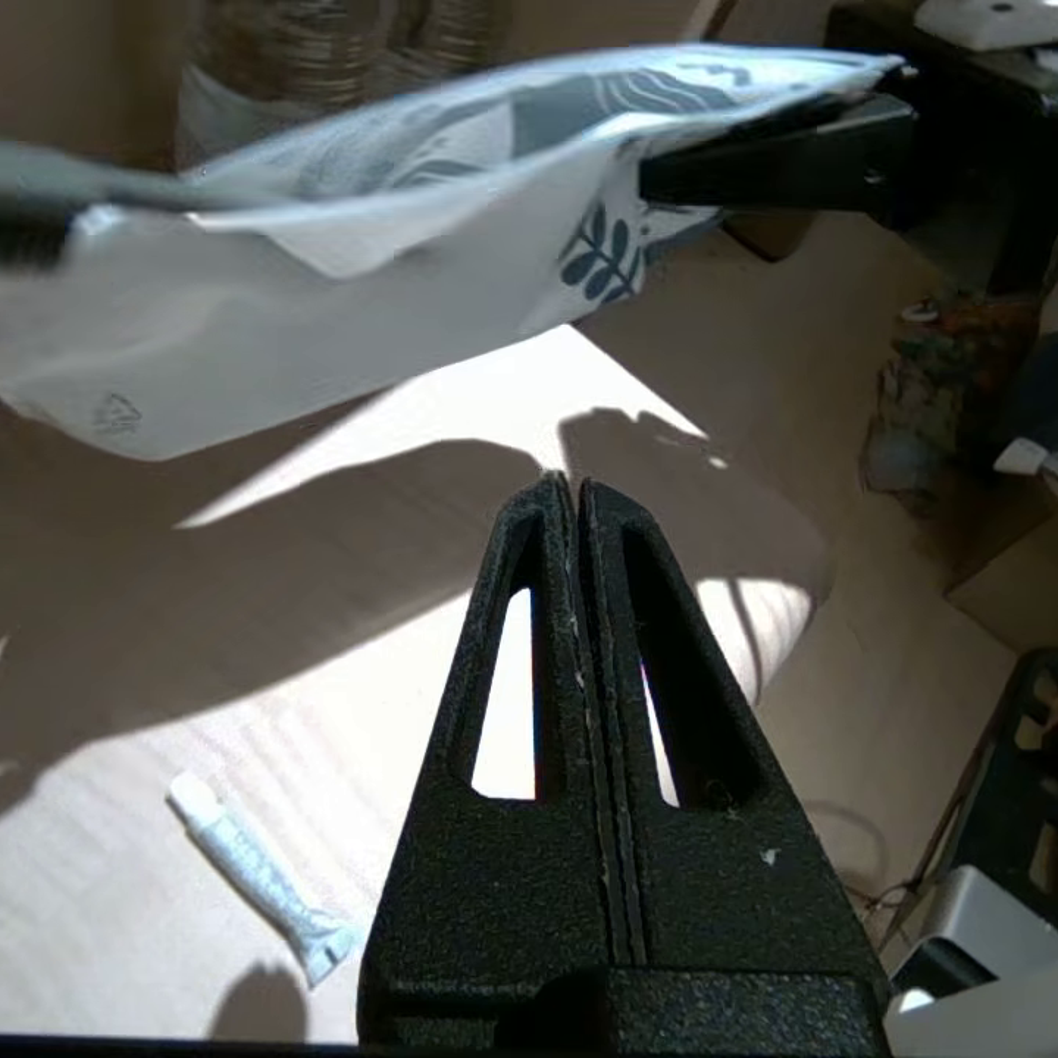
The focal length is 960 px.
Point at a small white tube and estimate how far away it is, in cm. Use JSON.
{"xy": [260, 879], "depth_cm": 27.9}
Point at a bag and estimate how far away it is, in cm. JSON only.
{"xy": [253, 325], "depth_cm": 20.4}
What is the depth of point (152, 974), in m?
0.262
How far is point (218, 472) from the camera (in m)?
0.364
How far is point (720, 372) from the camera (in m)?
1.739
